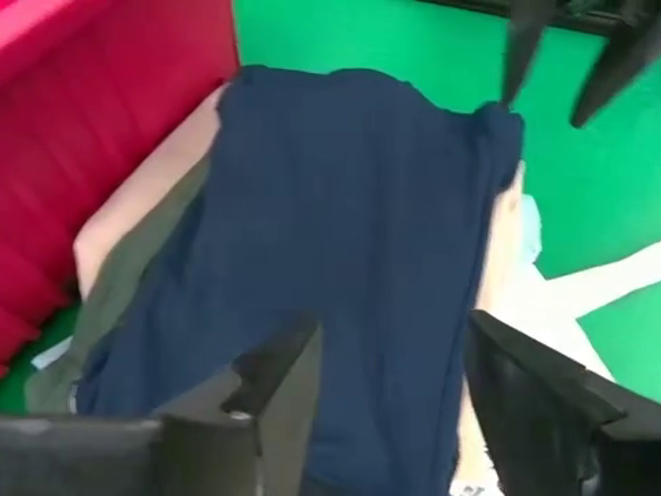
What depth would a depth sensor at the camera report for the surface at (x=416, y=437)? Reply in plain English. Close to 8.6 inches.
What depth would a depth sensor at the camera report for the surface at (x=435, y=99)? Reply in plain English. Close to 19.1 inches.
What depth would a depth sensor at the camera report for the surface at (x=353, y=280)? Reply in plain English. Close to 10.2 inches.
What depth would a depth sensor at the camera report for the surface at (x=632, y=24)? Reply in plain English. Close to 7.7 inches.
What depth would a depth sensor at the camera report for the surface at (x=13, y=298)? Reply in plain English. Close to 11.9 inches.
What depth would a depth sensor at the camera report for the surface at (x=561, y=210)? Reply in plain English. Close to 16.4 inches.
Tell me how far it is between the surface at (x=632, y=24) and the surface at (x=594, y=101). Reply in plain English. It's about 1.4 inches.
